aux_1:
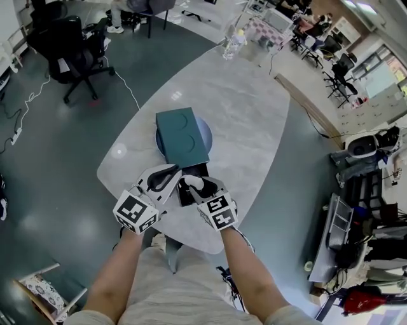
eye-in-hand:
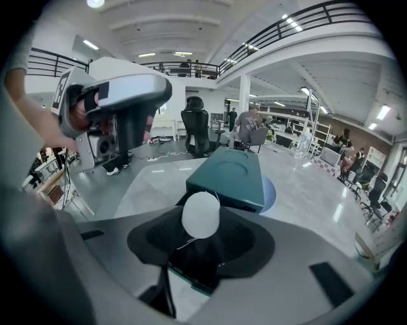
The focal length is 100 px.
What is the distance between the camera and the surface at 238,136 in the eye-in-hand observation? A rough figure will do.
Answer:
210 cm
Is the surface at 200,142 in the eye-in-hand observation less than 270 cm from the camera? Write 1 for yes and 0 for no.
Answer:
1
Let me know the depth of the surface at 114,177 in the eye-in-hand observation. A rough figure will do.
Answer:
138 cm
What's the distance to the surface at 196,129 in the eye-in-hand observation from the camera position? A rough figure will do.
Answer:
131 cm
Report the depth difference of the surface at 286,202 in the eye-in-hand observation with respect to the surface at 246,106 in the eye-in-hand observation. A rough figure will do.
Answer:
-234 cm
